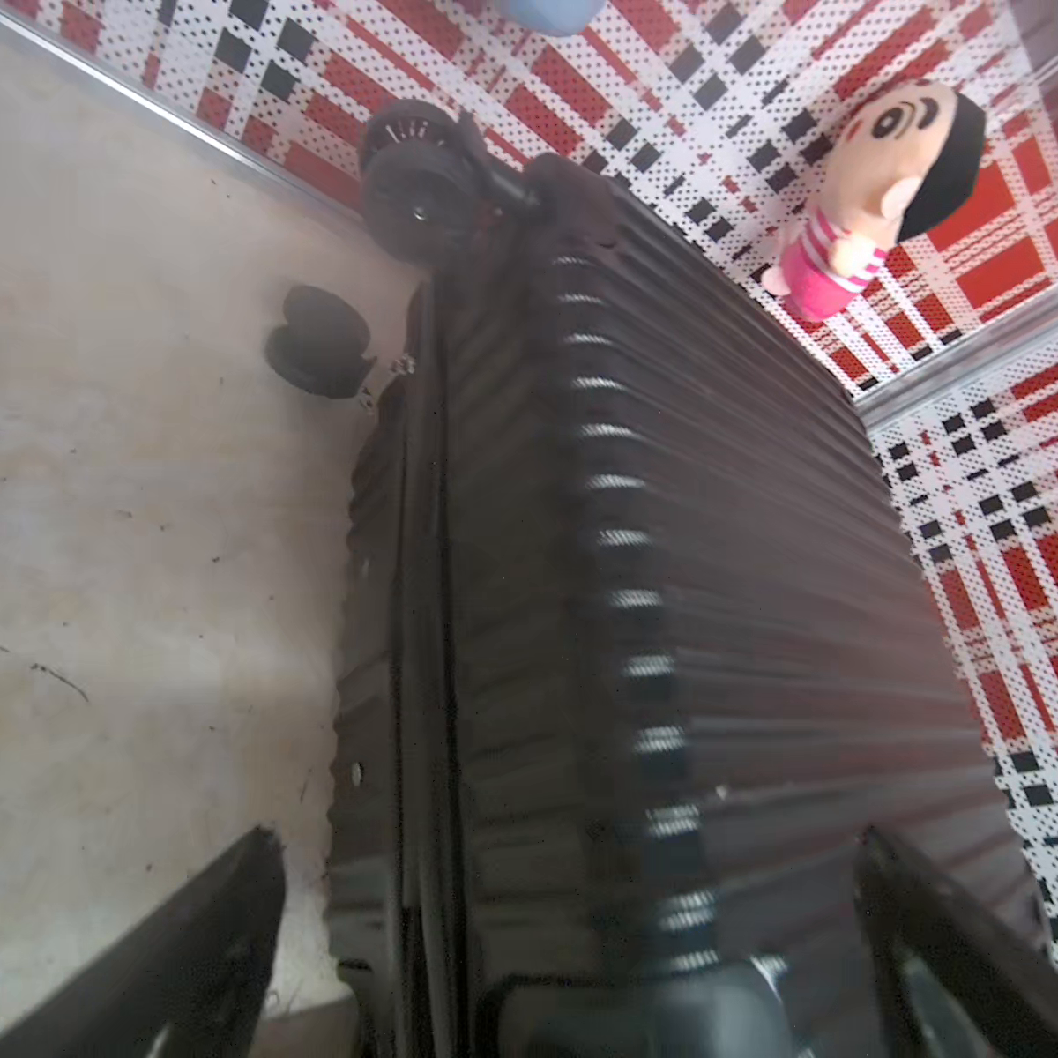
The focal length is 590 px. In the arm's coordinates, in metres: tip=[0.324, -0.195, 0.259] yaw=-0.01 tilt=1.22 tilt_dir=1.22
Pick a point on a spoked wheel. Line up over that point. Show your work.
Spoked wheel: at (419, 178)
Going straight down, the gripper lands at: (161, 930)
Error right in the image: about -0.031 m, after correcting for the viewing angle (in raw pixels, the point is right of the landing spot)
Error up in the image: about 0.249 m
Image right, in the arm's axes = (cos(yaw), sin(yaw)) = (cos(-0.01), sin(-0.01)) = (1.000, -0.010)
Image up, in the arm's axes = (-sin(yaw), cos(yaw)) = (0.010, 1.000)
Move = error right * image right + error up * image up = -0.031 * (1.000, -0.010) + 0.249 * (0.010, 1.000) = (-0.029, 0.249) m
Goal = tip + move = (0.324, -0.195) + (-0.029, 0.249) = (0.295, 0.054) m
Length of the move = sqrt((-0.029)^2 + 0.249^2) = 0.251 m
Already lined up (within 0.02 m)? 0.251 >= 0.02, so no
